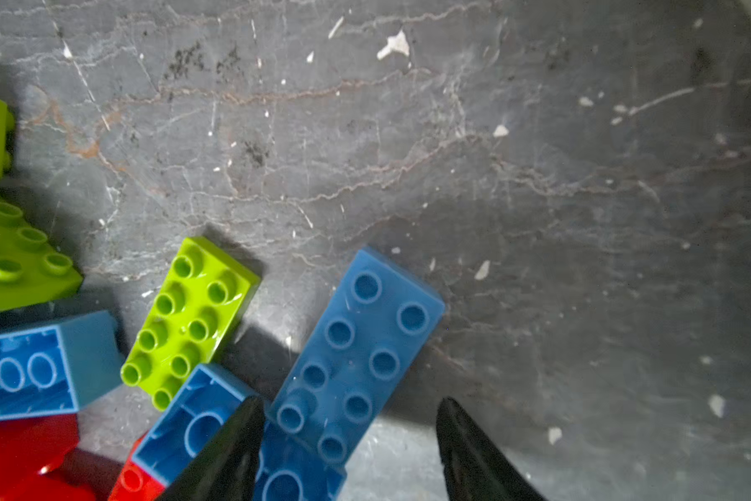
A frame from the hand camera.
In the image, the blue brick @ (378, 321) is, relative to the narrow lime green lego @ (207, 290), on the right.
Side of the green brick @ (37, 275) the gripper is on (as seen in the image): right
